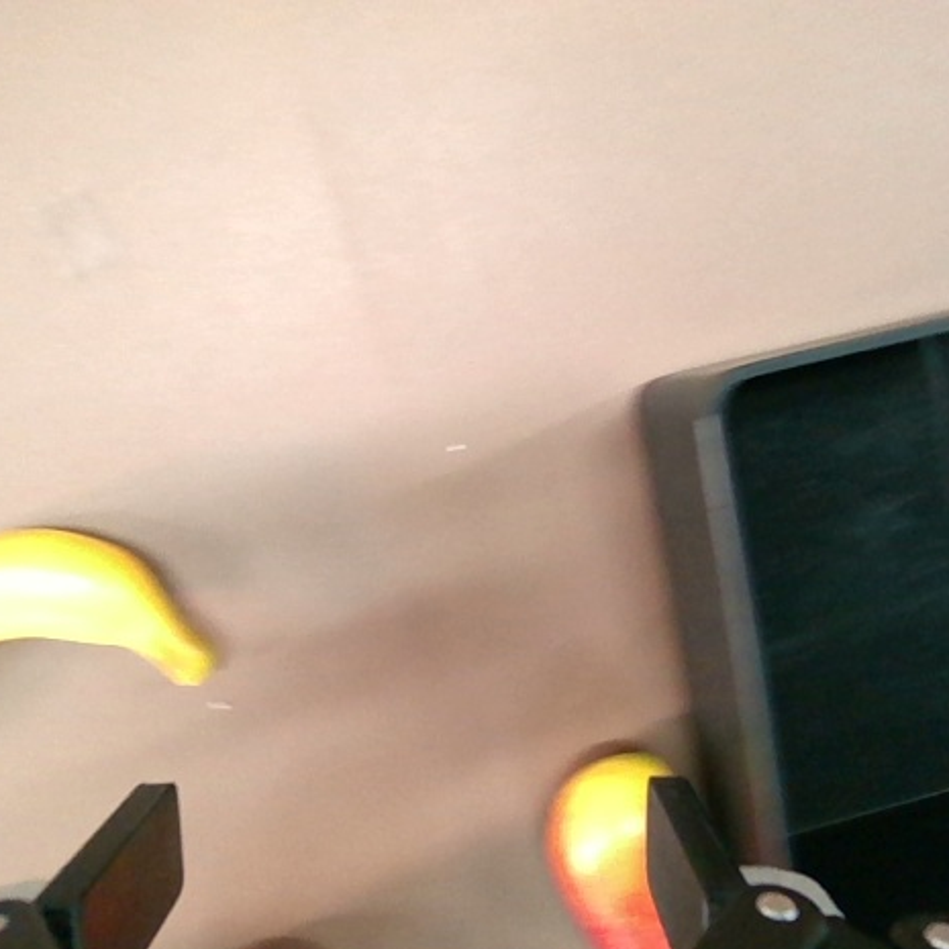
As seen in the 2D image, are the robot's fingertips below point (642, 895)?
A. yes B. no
B. no

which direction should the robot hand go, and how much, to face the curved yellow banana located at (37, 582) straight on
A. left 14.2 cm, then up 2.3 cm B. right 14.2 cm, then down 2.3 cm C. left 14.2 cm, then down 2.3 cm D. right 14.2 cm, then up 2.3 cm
A. left 14.2 cm, then up 2.3 cm

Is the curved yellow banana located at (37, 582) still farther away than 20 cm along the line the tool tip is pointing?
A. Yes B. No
B. No

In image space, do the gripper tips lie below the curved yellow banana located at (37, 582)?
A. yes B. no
A. yes

